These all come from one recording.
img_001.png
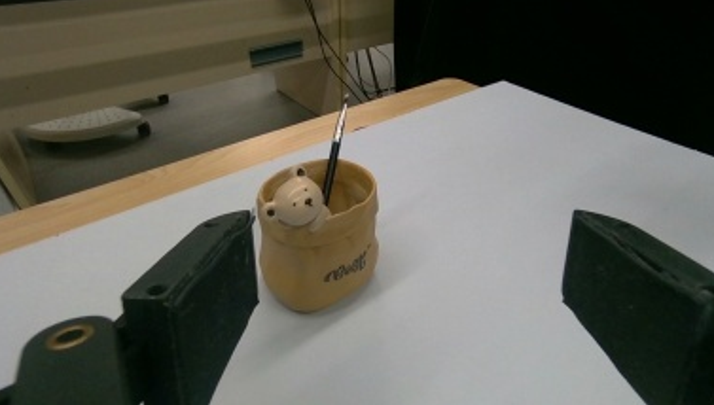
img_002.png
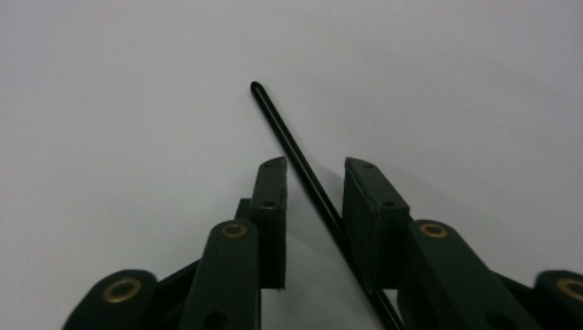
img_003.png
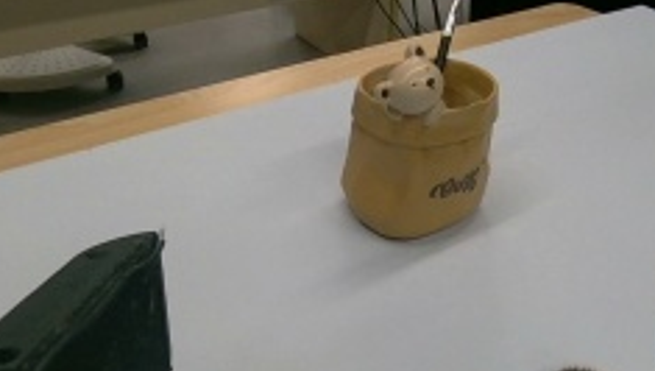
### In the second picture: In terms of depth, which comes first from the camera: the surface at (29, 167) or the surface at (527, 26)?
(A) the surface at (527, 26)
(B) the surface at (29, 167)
(B)

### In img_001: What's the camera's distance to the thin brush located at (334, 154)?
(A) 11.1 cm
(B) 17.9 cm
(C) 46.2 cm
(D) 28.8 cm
(D)

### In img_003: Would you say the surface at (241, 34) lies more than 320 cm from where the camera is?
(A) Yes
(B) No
(B)

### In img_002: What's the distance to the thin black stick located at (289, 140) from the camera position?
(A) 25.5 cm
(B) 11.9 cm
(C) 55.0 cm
(B)

